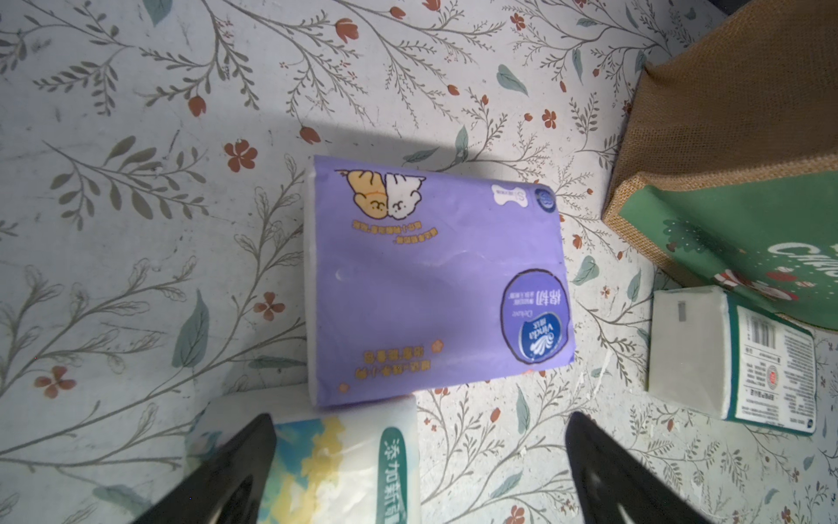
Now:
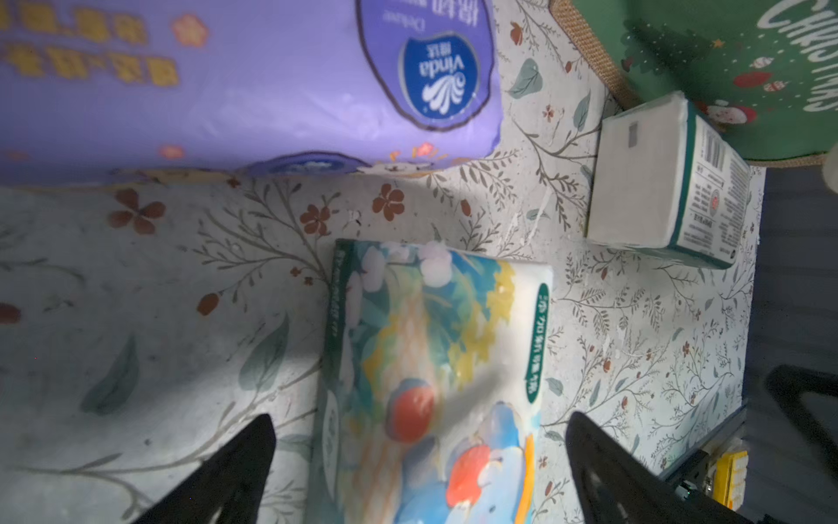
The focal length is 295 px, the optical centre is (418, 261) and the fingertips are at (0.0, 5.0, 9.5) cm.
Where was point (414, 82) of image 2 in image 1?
[526, 343]
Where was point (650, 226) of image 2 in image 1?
[706, 397]
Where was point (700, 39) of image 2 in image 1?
[727, 244]
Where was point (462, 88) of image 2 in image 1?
[552, 340]
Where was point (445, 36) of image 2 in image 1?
[542, 315]
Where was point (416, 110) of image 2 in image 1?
[526, 356]
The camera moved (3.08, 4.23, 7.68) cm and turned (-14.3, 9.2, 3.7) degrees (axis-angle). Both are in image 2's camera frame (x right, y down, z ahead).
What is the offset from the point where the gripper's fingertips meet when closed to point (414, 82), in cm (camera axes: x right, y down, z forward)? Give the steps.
Same point in image 1: (526, 343)
Lens distortion: small, but non-square pixels can throw off triangulation
Estimated depth ≈ 7.9 cm
Right of the camera ≈ -0.1 cm
Down from the camera ≈ -4.5 cm
Offset = (right, down, depth) - fingertips = (-0.1, -4.5, 7.9) - (0.0, 5.0, 9.5) = (-0.1, -9.5, -1.6) cm
Between the fingers? no
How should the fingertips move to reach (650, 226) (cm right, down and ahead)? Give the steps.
Same point in image 1: (706, 397)
Lens distortion: small, but non-square pixels can throw off triangulation
Estimated depth ≈ 18.9 cm
Right of the camera = (x - centre x) * depth / focal length = (650 - 418) * 18.9 / 295 = 14.9 cm
Down from the camera = (y - centre y) * depth / focal length = (226 - 261) * 18.9 / 295 = -2.2 cm
Offset = (right, down, depth) - fingertips = (14.9, -2.2, 18.9) - (0.0, 5.0, 9.5) = (14.9, -7.2, 9.4) cm
Between the fingers? no
